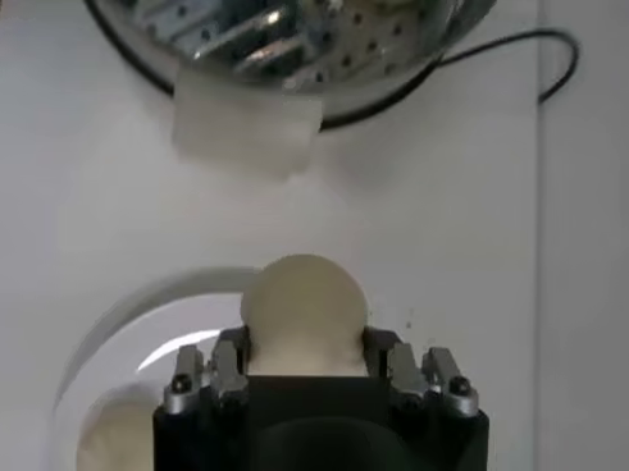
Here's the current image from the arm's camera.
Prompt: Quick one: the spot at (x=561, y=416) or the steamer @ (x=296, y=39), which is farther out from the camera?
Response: The more distant is the spot at (x=561, y=416).

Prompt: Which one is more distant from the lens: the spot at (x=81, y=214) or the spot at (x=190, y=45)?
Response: I think the spot at (x=81, y=214).

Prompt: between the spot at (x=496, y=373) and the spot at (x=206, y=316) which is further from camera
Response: That would be the spot at (x=496, y=373).

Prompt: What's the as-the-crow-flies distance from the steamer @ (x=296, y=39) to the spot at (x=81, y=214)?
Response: Around 0.26 meters.

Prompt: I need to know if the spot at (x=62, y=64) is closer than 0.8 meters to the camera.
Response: Yep.

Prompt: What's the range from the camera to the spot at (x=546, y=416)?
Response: The spot at (x=546, y=416) sits about 0.46 meters away.

